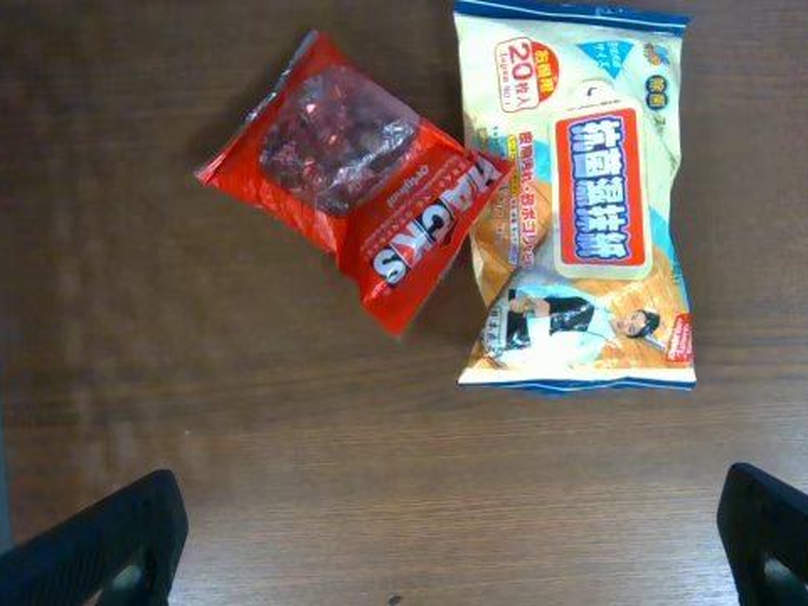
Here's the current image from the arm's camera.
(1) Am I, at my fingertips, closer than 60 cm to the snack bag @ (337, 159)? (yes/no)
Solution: Yes
